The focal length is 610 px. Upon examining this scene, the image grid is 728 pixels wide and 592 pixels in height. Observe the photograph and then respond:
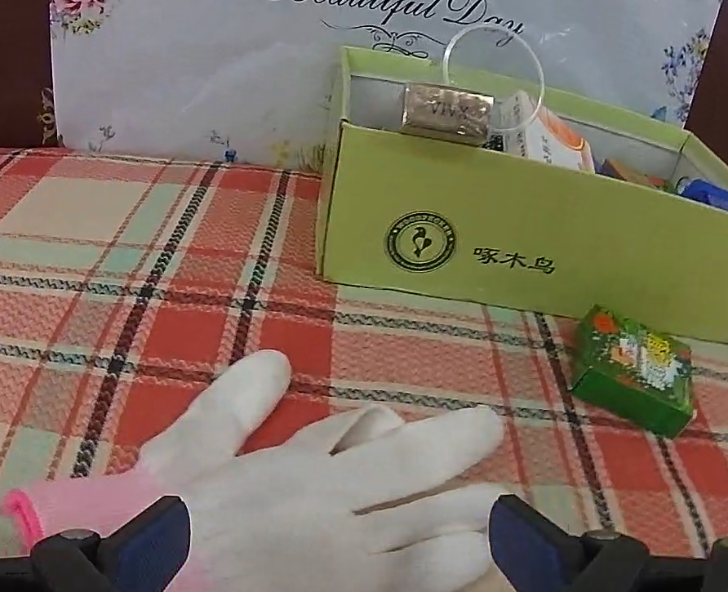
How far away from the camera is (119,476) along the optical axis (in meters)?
0.193

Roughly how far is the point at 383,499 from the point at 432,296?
14.4 cm

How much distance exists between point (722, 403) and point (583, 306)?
10.2 centimetres

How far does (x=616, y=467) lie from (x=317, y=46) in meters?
0.322

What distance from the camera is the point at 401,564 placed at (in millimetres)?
178

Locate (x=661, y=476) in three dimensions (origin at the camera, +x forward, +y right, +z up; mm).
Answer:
(247, 139, -80)

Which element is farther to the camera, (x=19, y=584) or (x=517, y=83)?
(x=517, y=83)

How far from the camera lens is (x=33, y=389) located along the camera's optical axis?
22.2cm

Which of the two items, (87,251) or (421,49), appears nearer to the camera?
(87,251)

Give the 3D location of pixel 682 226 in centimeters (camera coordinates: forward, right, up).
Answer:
(29.4, 17.1, 4.1)

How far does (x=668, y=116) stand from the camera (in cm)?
42.5

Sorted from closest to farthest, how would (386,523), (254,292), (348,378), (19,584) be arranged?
1. (19,584)
2. (386,523)
3. (348,378)
4. (254,292)

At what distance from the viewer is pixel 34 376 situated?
22.7cm

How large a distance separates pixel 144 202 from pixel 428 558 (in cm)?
27.3

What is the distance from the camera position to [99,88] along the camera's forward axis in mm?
398

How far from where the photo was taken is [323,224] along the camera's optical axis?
0.307 metres

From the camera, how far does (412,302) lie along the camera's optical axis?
316 mm

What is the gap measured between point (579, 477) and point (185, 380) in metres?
0.172

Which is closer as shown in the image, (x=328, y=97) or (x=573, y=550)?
(x=573, y=550)

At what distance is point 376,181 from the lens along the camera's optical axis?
0.924 feet

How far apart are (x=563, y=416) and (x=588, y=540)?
17.7cm

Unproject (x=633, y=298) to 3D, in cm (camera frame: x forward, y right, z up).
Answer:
(32.5, 15.5, 0.1)

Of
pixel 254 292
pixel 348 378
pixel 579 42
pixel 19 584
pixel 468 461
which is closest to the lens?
pixel 19 584
